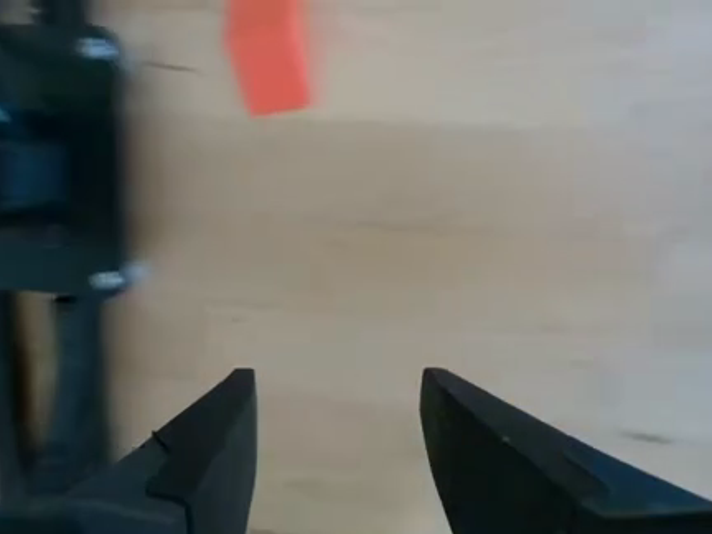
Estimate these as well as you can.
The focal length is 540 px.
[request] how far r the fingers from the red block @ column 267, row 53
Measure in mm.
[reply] 186 millimeters
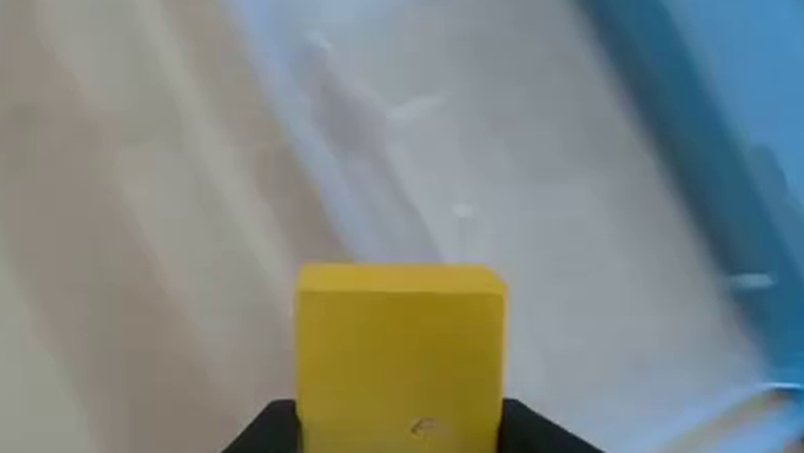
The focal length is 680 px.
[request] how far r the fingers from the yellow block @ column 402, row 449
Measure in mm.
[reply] 12 millimeters
